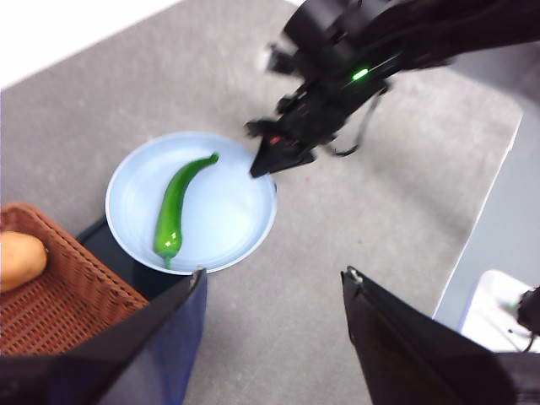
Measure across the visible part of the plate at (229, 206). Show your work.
Actual span ≈ 21.9 cm
Edges: (105, 203), (275, 203)
Apparent span = 275 − 105 = 170 px
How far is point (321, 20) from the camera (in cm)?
36.0
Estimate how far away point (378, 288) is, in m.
0.11
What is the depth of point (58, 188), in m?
0.56
